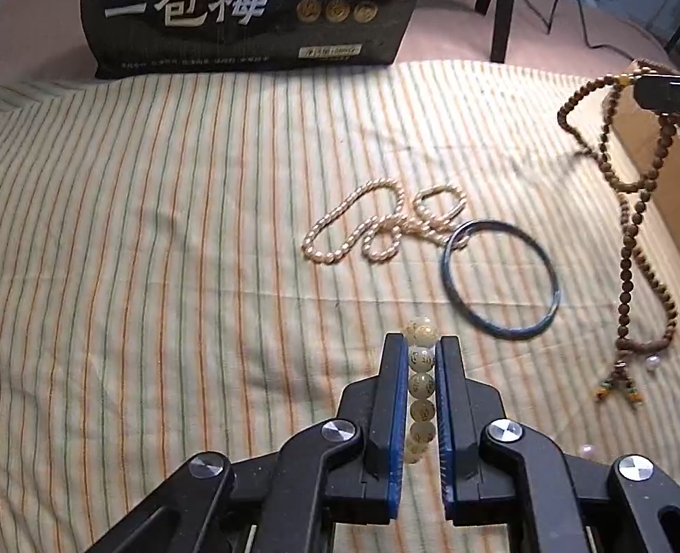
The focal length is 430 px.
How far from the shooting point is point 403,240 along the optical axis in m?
0.22

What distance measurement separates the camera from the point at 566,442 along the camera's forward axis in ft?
0.57

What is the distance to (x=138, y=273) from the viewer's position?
19.0cm

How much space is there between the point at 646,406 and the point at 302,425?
0.608ft

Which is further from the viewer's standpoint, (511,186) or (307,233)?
(511,186)

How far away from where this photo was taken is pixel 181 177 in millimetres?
219

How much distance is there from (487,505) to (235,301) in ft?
0.49

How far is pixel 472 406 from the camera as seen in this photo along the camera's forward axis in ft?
0.27

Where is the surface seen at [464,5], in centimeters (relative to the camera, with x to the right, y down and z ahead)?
(13.0, -30.5, 39.5)

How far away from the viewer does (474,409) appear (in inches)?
3.27

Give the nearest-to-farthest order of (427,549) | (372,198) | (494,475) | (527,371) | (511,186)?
(494,475), (427,549), (527,371), (372,198), (511,186)

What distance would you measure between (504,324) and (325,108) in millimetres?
173

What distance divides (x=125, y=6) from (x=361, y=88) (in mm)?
178

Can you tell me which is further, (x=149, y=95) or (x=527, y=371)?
(x=149, y=95)

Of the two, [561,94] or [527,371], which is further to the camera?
[561,94]

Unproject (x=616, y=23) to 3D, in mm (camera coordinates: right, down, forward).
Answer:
(437, -414, 494)

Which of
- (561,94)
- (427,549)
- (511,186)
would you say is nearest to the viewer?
(427,549)

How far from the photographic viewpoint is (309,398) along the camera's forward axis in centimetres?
17.5

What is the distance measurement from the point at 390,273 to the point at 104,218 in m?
0.15

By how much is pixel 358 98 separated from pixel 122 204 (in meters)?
0.17

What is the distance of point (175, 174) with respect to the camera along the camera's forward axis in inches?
8.62

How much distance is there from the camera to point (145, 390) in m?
0.17

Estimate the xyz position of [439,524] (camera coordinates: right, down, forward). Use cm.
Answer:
(3.7, 10.6, 15.5)
